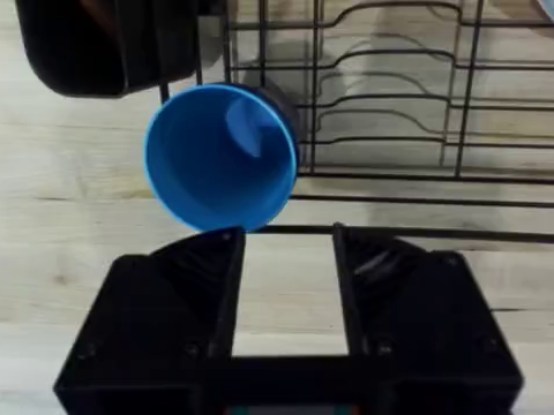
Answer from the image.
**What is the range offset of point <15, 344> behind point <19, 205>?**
62 millimetres.

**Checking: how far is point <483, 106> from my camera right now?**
314 millimetres.

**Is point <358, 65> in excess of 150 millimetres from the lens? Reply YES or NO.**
YES.

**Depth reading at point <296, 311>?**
399 millimetres.

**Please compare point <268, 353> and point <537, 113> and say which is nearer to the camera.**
Point <537, 113>.

